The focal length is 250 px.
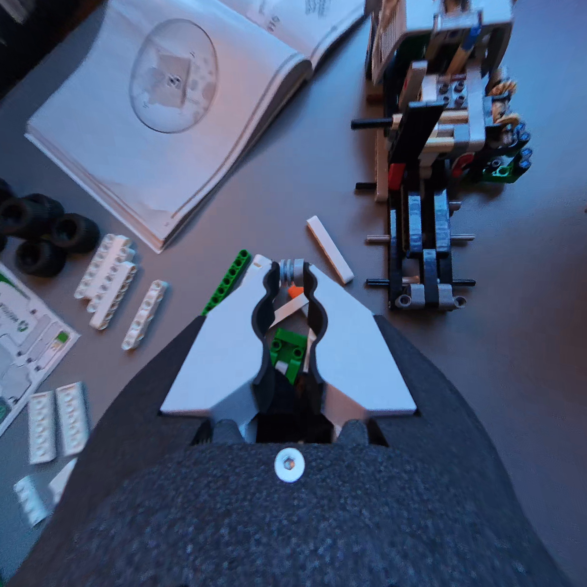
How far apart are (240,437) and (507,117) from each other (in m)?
0.194

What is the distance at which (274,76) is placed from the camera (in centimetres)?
18.0

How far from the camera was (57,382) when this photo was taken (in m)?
0.190

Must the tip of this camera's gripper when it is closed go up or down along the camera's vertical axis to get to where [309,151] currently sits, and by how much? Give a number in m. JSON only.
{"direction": "up", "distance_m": 0.098}

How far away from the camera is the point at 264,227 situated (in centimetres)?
19.1

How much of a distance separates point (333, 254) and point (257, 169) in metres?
0.094

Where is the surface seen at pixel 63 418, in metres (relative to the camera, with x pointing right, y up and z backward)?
(-0.170, -0.092, -0.182)

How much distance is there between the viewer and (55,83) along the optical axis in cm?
22.6

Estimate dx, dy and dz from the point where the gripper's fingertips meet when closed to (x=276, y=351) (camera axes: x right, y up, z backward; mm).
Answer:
(-12, -55, -21)

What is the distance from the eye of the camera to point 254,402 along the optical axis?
70mm

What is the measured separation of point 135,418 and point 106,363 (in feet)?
0.541

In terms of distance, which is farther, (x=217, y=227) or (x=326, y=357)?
(x=217, y=227)

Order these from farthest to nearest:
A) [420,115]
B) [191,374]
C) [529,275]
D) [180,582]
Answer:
1. [529,275]
2. [420,115]
3. [191,374]
4. [180,582]

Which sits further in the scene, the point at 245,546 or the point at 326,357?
the point at 326,357

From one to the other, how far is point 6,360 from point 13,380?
0.017m

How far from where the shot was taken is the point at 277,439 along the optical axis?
0.169 m

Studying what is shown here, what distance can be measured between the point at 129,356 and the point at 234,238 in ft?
0.397

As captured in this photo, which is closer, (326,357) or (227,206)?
(326,357)

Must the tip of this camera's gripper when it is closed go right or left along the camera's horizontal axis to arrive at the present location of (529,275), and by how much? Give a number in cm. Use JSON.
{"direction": "right", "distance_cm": 16.1}

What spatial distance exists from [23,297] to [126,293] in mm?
89

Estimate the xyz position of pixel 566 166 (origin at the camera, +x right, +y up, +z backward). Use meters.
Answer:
(0.195, 0.090, -0.175)

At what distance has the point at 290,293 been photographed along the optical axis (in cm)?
17.7

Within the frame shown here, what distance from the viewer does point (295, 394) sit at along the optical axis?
0.551 ft

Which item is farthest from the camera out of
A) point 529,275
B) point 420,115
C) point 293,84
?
point 293,84

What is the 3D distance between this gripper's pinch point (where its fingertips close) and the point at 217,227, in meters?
0.082

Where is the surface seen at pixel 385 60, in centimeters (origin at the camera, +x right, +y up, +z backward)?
(5.4, 13.8, -14.5)

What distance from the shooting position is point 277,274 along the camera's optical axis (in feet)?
0.428
